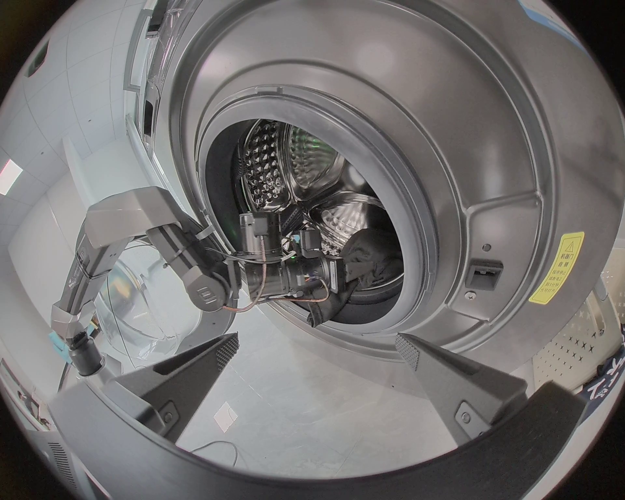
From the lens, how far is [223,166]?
202 millimetres

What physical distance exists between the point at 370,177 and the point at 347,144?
0.021 meters

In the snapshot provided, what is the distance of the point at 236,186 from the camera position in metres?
0.262

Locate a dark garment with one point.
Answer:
(375, 256)

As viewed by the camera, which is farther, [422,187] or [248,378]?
[248,378]

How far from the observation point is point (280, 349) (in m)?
0.560

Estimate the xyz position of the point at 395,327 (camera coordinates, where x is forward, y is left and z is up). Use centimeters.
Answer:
(16.3, -9.0, -8.6)

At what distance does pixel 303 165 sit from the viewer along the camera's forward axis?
0.455 meters

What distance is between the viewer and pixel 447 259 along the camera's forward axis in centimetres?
8.7

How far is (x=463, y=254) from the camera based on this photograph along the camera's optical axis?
7.9 cm

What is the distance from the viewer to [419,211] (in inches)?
3.04

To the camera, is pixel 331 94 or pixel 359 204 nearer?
pixel 331 94

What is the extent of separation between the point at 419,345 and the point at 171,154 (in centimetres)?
35.7

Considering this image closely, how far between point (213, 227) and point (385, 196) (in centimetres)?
31.6

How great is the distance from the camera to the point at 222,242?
12.43 inches

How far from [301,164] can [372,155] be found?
17.06 inches

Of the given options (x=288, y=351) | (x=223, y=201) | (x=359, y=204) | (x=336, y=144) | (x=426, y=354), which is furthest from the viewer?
(x=288, y=351)

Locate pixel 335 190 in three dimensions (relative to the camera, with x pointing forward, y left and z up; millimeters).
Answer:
(429, -61, 156)
